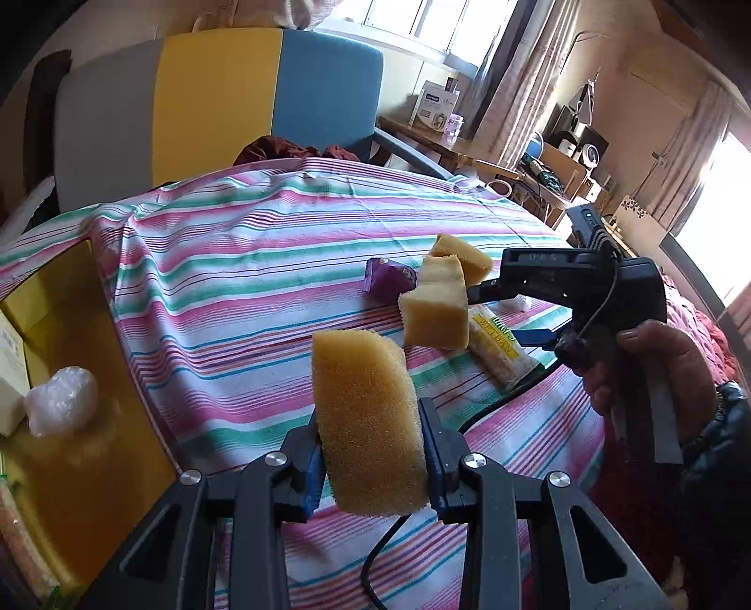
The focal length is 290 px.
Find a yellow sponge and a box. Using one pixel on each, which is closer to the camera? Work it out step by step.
Yellow sponge: at (364, 390), depth ~ 9.0 cm
Box: at (434, 106), depth ~ 94.0 cm
Depths: 9.0 < 94.0
Answer: yellow sponge
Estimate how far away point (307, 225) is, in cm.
33.6
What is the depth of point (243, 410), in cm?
17.2
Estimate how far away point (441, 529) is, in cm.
14.9
